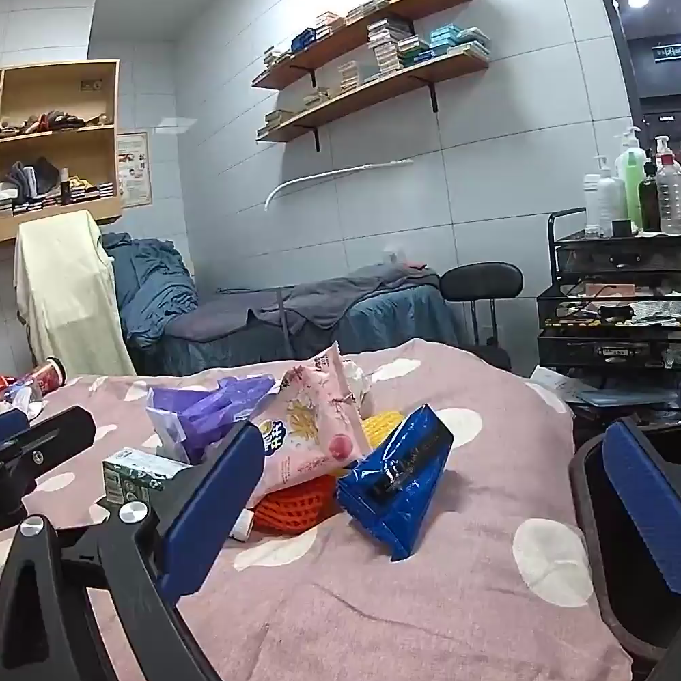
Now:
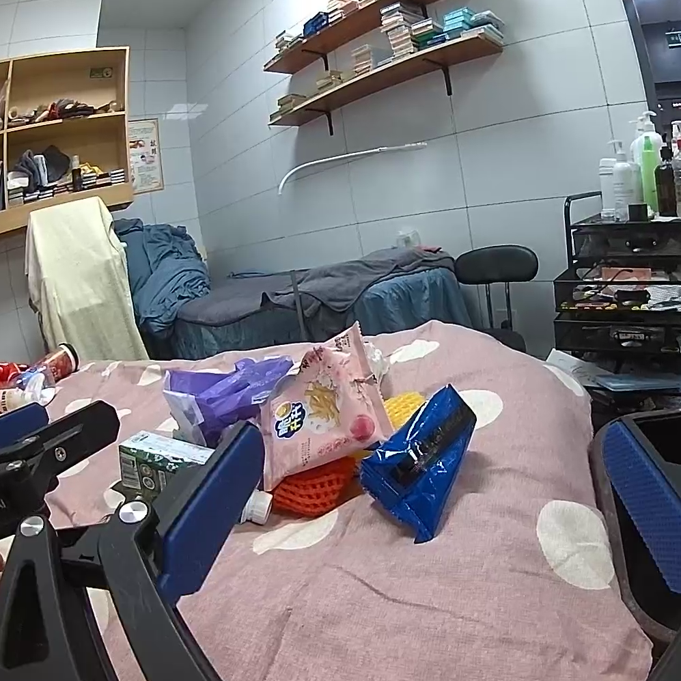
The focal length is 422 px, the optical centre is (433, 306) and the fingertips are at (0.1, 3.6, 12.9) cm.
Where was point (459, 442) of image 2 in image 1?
[436, 462]
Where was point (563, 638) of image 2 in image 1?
[539, 656]
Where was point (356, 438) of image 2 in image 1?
[335, 457]
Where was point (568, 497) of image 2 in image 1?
[546, 515]
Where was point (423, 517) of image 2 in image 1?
[400, 535]
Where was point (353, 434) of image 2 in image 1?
[332, 453]
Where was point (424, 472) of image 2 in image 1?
[400, 492]
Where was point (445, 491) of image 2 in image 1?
[421, 510]
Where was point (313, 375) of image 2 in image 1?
[293, 394]
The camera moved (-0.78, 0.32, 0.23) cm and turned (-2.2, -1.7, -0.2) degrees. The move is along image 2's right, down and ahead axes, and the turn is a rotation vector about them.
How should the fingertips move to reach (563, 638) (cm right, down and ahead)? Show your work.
In image 1: (539, 656)
Lens distortion: too large to triangulate
Depth by eye ≈ 15.0 cm
Right of the camera ≈ 6.4 cm
Down from the camera ≈ 16.2 cm
Offset = (right, down, depth) - fingertips = (6.4, 16.2, 15.0) - (0.1, 3.6, 12.9) = (6.3, 12.6, 2.1) cm
Between the fingers? no
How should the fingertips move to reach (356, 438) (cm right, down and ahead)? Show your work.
In image 1: (335, 457)
Lens distortion: small
Without the rotation = (335, 457) rotated by (2.2, 1.7, 0.2) degrees = (349, 438)
Disparity in x = 349 - 356 = -7 px, too small to triangulate
Depth by eye ≈ 28.6 cm
Right of the camera ≈ -5.4 cm
Down from the camera ≈ 9.4 cm
Offset = (right, down, depth) - fingertips = (-5.4, 9.4, 28.6) - (0.1, 3.6, 12.9) = (-5.5, 5.8, 15.7) cm
Between the fingers? no
